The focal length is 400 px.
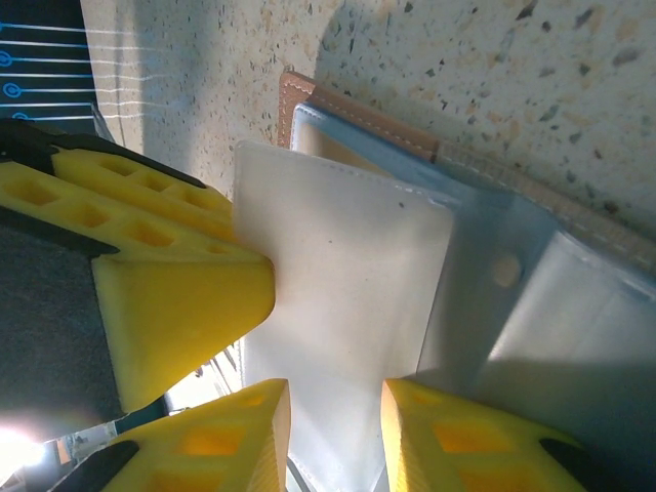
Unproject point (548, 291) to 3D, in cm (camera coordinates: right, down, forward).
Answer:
(3.5, 0.7, 6.4)

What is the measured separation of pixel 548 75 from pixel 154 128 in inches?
10.90

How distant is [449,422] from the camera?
0.070m

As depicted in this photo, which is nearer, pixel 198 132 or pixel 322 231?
pixel 322 231

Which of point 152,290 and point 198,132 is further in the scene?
point 198,132

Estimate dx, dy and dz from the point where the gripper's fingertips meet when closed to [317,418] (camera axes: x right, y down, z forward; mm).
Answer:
(-5, 14, 22)

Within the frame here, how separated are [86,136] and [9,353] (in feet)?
0.233

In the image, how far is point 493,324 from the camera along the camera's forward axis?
0.073 meters

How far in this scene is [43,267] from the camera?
0.068 metres

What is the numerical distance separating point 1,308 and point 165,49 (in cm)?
19.5

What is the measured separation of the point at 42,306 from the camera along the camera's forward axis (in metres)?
0.071

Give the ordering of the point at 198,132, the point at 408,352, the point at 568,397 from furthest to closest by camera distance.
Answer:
1. the point at 198,132
2. the point at 408,352
3. the point at 568,397

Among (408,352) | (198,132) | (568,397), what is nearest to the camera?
(568,397)

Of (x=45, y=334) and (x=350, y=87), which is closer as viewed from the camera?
(x=45, y=334)

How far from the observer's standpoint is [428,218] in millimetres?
74

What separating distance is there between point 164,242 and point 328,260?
3.6cm

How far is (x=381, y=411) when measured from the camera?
0.299 feet

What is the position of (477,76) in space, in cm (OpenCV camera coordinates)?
(2.6, -3.1, 7.1)

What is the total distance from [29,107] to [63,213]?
570mm

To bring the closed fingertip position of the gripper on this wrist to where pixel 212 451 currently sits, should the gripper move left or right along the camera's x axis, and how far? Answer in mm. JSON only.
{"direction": "left", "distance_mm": 22}

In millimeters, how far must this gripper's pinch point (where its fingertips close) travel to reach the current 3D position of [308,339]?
17

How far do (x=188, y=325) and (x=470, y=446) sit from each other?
5.8 centimetres

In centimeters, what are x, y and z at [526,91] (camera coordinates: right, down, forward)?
(3.2, -2.6, 6.4)

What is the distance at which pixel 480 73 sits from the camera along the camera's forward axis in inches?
2.77

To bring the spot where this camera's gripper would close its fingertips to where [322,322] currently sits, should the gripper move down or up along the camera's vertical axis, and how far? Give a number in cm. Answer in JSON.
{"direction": "up", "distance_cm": 1.7}

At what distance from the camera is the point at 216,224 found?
10.3 cm

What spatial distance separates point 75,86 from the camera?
51.8cm
